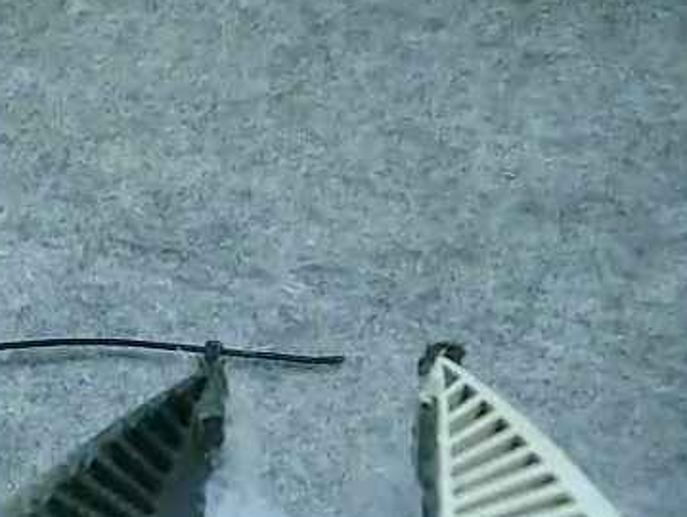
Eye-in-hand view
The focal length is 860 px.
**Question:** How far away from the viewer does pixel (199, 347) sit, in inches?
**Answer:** Approximately 9.0 inches.

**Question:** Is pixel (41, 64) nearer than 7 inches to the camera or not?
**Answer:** no

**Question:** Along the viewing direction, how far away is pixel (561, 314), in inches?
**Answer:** It's about 8.9 inches away.

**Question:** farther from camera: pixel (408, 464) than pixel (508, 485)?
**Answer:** yes

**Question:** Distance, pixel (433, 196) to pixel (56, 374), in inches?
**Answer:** approx 4.5 inches

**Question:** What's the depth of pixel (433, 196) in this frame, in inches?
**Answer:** Depth: 9.4 inches.

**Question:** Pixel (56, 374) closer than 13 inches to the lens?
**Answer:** yes

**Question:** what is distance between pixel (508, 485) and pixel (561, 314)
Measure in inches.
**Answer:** roughly 5.2 inches

